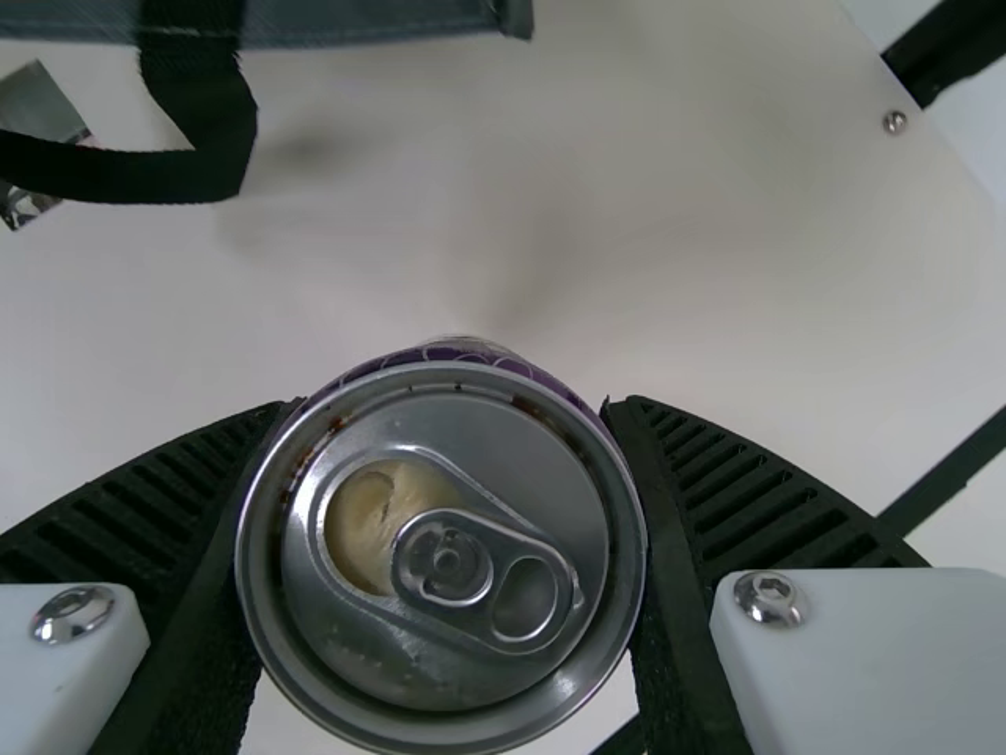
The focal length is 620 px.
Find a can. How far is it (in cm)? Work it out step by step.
Pixel: (442, 549)
Opposite edges: (247, 618), (634, 489)
Size in pixels = √((634 - 247)² + (618 - 489)²) = 408 px
Actual size ≈ 5.5 cm
Depth = focal length · actual size / size in pixels = 620 · 5.5 / 408 = 8.4 cm
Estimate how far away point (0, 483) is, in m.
0.296
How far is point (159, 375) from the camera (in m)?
0.305
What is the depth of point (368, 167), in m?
0.318
